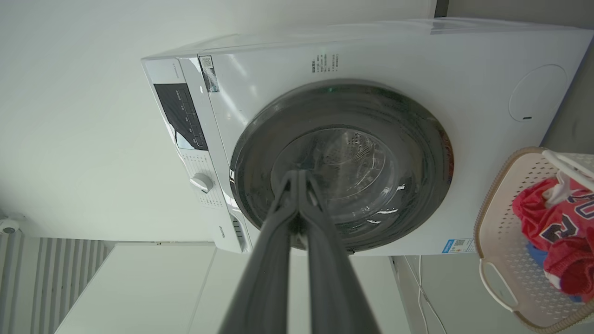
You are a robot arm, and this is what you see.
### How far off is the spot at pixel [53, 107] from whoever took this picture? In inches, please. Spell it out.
forty-four inches

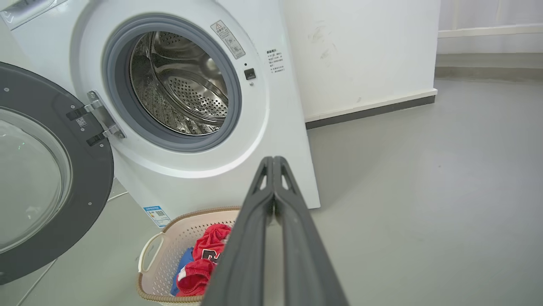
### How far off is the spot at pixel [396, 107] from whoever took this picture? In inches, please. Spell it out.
forty-three inches

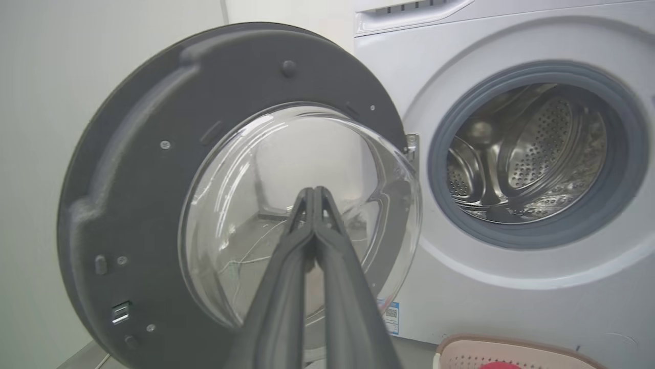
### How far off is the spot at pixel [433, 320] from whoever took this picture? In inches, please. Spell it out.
twenty-three inches

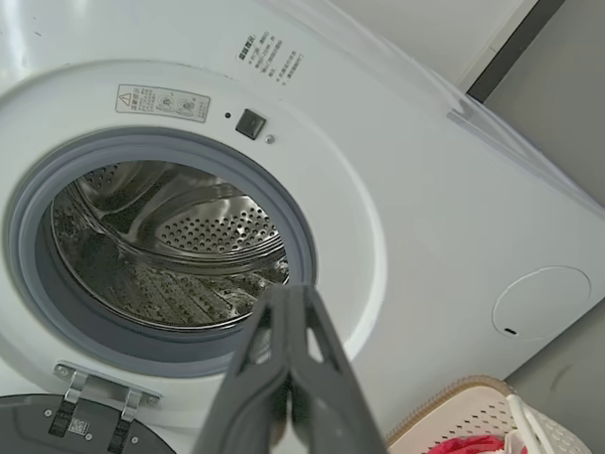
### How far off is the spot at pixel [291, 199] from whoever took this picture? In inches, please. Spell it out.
twenty inches

